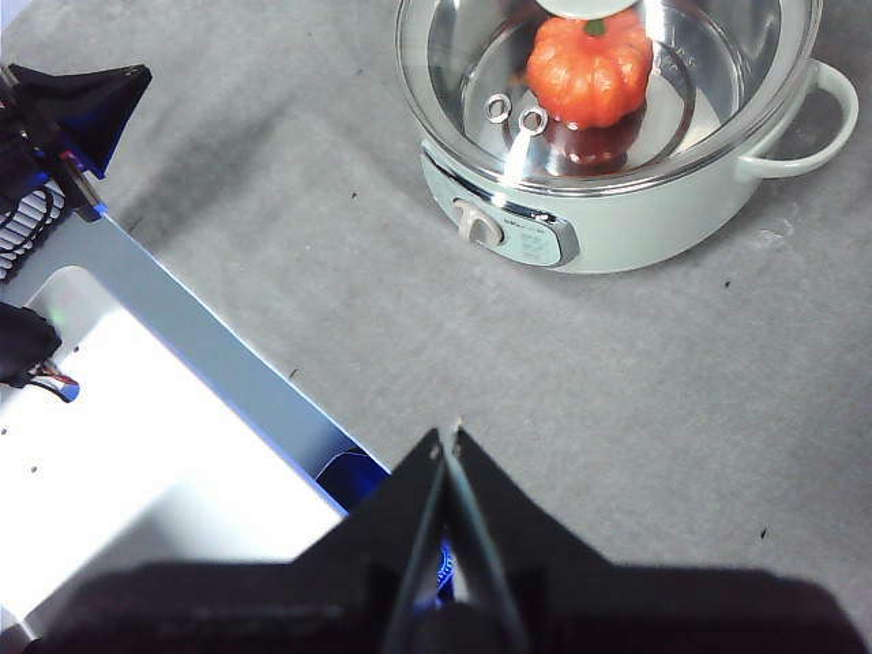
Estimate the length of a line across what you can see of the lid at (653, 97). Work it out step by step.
Real size ~ 21.3 cm
Opposite edges: (409, 97), (788, 97)
Apparent size = 788 - 409 = 379 px
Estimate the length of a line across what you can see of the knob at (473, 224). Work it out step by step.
Real size ~ 3.2 cm
Opposite edges: (459, 214), (499, 243)
Apparent size = sqrt((499 - 459)**2 + (243 - 214)**2) = 49 px
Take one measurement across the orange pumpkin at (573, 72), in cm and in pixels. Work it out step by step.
Real size ~ 7.9 cm
Opposite edges: (527, 78), (652, 64)
Apparent size = sqrt((652 - 527)**2 + (78 - 64)**2) = 126 px
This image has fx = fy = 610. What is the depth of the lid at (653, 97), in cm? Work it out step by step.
Depth = focal length * real size / apparent size = 610 * 21.3 / 379 = 34.3 cm
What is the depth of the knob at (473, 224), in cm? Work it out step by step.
Depth = focal length * real size / apparent size = 610 * 3.2 / 49 = 39.8 cm
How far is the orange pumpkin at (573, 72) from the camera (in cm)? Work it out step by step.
Depth = focal length * real size / apparent size = 610 * 7.9 / 126 = 38.2 cm
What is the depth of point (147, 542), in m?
0.46
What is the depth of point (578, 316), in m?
0.45
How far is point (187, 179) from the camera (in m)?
0.57
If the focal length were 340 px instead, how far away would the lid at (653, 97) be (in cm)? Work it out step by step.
Depth = focal length * real size / apparent size = 340 * 21.3 / 379 = 19.1 cm
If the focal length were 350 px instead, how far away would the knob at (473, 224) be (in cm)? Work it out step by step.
Depth = focal length * real size / apparent size = 350 * 3.2 / 49 = 22.9 cm
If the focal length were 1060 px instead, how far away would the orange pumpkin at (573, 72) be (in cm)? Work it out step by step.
Depth = focal length * real size / apparent size = 1060 * 7.9 / 126 = 66.5 cm
